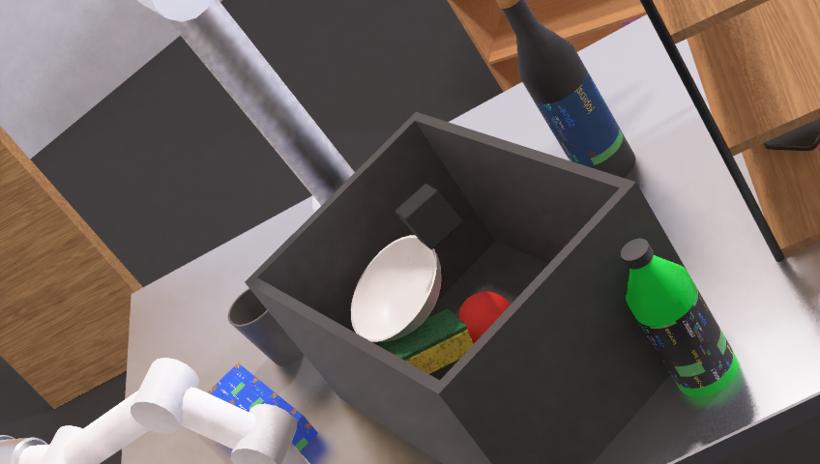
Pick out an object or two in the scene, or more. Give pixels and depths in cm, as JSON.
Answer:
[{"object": "sponge", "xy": [433, 342], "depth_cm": 170.8}, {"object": "block", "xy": [428, 216], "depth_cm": 169.9}]

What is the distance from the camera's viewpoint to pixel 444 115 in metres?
3.50

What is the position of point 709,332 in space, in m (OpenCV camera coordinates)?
(0.307, 0.103, 1.521)

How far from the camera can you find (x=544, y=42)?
178.7 cm

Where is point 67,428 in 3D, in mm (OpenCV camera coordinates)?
(-399, 229, 1727)

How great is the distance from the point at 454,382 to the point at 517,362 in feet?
0.25

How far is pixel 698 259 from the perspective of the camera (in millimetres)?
1716

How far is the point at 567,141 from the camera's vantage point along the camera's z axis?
1862mm

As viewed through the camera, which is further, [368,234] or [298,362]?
[298,362]

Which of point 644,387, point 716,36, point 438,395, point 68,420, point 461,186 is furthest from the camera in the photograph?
point 68,420

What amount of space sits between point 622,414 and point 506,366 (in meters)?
0.18

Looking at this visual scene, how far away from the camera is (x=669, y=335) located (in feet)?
4.94

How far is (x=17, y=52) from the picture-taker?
4400 mm

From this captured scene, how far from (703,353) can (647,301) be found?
92 mm

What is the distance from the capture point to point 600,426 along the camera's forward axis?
156.8 cm

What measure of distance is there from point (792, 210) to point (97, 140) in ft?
9.94

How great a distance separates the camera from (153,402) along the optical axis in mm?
1596
